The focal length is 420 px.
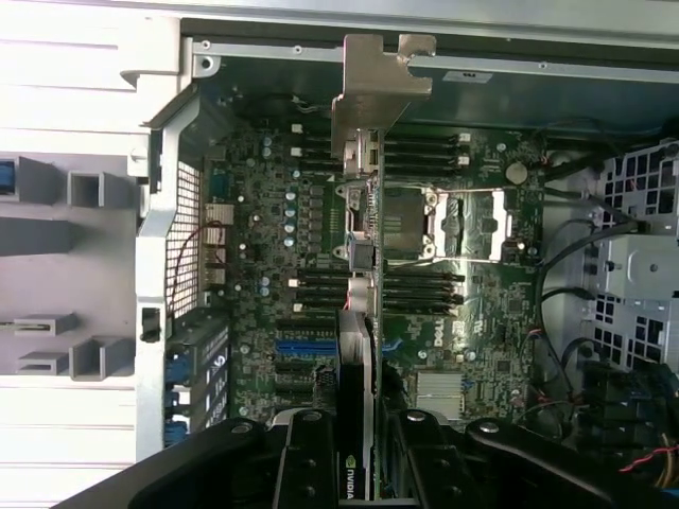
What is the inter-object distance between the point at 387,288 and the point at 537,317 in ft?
0.470

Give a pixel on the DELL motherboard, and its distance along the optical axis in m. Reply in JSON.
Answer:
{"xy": [265, 211], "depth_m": 0.377}

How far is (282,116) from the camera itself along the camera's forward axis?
36.9 cm

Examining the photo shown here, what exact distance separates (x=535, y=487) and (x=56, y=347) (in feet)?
1.409

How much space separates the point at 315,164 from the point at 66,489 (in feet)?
1.288

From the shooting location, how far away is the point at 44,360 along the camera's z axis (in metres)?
0.366

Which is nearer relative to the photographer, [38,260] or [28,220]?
[28,220]

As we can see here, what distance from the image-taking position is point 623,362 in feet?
1.192

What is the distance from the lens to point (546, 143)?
0.386 meters

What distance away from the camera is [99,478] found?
40.1cm

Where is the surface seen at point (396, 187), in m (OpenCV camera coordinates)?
(0.052, -0.066, 0.379)

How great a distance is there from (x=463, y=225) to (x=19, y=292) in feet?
1.367

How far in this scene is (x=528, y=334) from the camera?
0.377 meters

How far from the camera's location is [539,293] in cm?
38.5

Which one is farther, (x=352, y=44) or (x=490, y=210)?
(x=490, y=210)

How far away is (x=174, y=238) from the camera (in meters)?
0.281

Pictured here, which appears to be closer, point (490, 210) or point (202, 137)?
point (202, 137)

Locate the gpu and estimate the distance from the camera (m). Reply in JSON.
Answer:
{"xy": [358, 338], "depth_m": 0.146}

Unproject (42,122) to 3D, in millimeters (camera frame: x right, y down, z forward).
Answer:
(-275, -128, 385)
